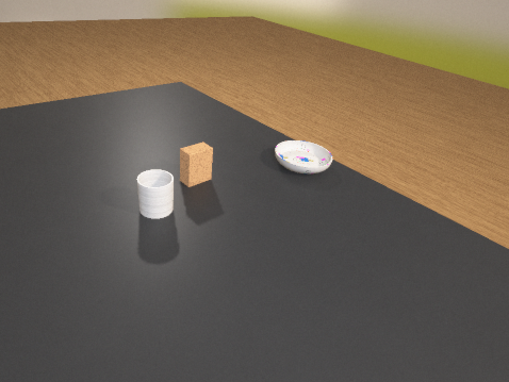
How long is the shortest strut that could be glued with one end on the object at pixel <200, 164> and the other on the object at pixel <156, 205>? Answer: Approximately 53 millimetres.
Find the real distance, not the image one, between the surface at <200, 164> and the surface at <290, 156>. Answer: Approximately 215 millimetres.
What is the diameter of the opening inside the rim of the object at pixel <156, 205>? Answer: Approximately 49 millimetres.
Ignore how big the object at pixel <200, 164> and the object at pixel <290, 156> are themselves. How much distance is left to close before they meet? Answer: Approximately 141 millimetres.
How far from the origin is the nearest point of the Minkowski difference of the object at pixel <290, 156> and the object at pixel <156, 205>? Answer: Approximately 235 millimetres.
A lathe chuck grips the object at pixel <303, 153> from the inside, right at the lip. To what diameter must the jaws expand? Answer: Approximately 112 millimetres.
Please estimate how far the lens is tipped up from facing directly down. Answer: Approximately 57°.
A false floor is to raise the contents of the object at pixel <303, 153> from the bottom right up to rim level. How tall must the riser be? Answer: Approximately 19 millimetres.
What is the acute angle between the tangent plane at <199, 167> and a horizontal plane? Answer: Approximately 90°.
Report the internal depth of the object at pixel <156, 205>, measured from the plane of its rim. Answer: Approximately 49 millimetres.
